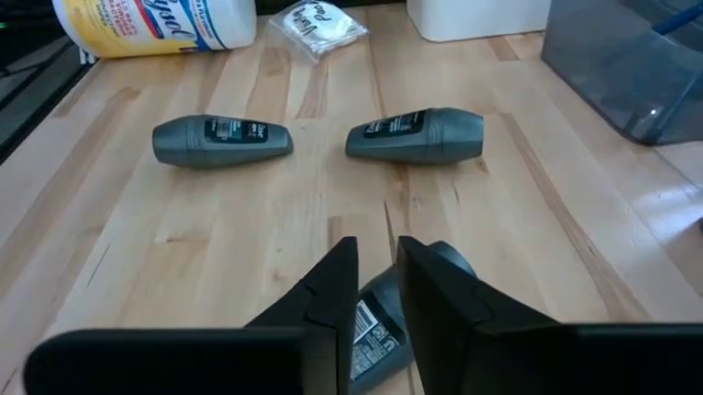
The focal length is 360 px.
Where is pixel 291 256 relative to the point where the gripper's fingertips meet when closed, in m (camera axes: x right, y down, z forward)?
(-0.051, 0.024, 0.139)

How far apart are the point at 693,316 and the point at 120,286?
352mm

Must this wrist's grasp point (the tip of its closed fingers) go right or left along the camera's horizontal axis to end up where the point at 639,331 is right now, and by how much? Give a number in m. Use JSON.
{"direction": "right", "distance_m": 0.018}

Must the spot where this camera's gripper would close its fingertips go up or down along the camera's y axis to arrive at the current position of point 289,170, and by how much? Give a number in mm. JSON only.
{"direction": "up", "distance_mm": 39}

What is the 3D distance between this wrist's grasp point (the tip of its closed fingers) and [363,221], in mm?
155

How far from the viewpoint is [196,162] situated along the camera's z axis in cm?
29.5

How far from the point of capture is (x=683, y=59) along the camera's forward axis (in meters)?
0.239

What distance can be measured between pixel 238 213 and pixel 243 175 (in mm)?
43

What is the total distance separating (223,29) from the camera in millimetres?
431

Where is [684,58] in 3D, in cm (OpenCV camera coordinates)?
(22.7, -9.2, 23.9)

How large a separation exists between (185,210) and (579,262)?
0.286 meters

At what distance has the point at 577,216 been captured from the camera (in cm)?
25.2

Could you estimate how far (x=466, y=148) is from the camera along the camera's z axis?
0.270 m

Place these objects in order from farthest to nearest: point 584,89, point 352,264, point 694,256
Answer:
point 584,89
point 694,256
point 352,264

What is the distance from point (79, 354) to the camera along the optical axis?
0.033 metres

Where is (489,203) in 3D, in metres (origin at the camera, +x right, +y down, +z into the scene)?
(0.104, 0.006, 0.267)

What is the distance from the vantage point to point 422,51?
17.05 inches

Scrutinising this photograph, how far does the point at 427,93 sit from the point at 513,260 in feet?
0.666

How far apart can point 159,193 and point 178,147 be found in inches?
1.75

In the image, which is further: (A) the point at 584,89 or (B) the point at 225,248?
(A) the point at 584,89

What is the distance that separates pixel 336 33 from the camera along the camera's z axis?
43.5 centimetres

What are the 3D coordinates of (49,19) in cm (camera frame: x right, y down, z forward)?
(-47.0, -27.6, 55.6)

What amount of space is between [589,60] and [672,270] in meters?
0.201

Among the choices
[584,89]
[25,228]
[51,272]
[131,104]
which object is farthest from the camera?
[131,104]

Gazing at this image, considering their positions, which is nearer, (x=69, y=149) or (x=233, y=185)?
(x=233, y=185)

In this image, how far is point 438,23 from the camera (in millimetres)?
425

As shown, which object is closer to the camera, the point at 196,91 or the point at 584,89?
the point at 584,89
